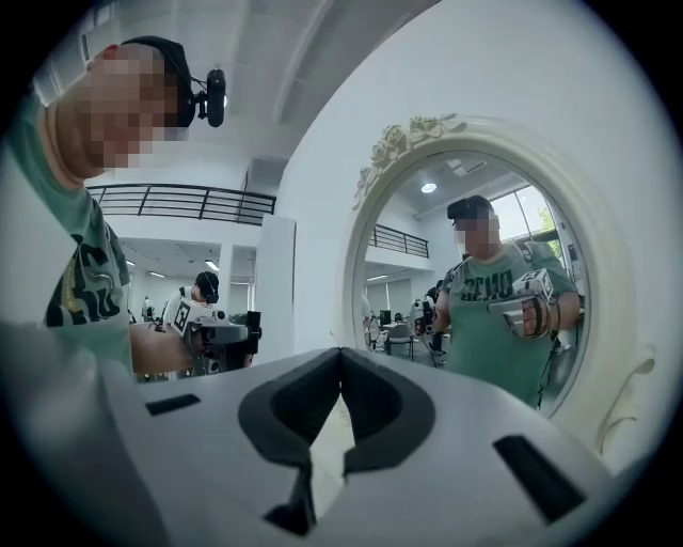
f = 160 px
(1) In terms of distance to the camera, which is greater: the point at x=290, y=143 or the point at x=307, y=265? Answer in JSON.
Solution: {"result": "point at x=290, y=143"}
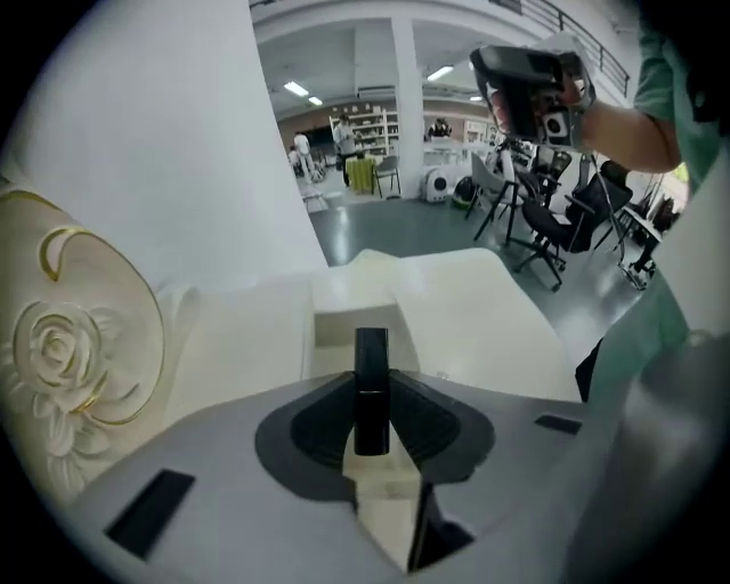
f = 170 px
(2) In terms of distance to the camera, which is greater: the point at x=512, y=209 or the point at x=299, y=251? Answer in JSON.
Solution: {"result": "point at x=512, y=209"}
